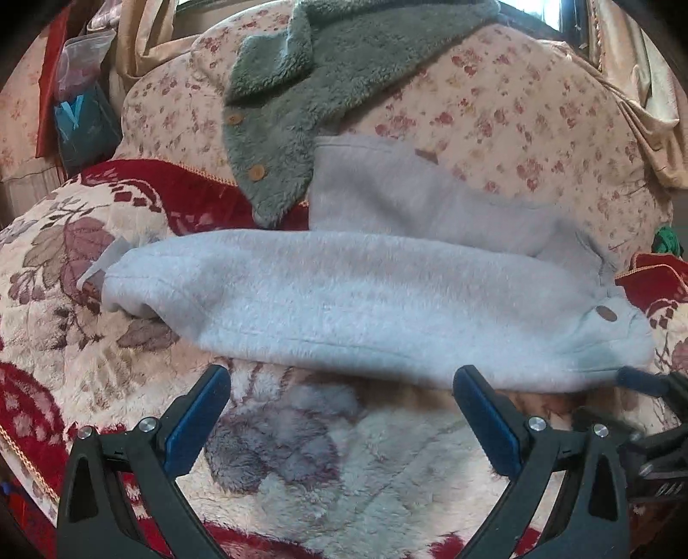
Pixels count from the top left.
Please determine whether the point at [401, 474] is closer to the camera than the point at [196, 151]. (Y/N)
Y

Are the camera and the point at [535, 253] separated by more than 26 centimeters? (Y/N)
Y

In this picture, how far from the camera is the point at [488, 414], in centimeters? No need to be exact.
7 centimeters

